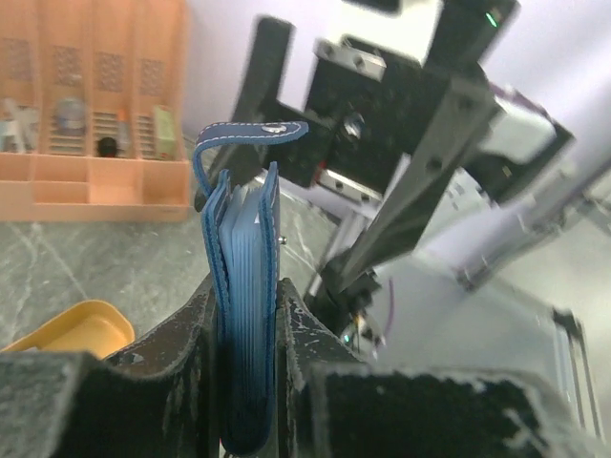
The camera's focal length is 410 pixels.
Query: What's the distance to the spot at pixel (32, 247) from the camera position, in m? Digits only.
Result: 0.601
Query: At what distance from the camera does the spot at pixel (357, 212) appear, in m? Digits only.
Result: 0.929
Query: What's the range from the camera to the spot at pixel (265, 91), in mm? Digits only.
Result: 245
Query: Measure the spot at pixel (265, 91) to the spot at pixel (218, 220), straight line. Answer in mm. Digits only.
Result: 150
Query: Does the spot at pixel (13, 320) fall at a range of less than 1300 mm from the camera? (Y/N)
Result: Y
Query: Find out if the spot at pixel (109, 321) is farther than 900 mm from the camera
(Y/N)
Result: N
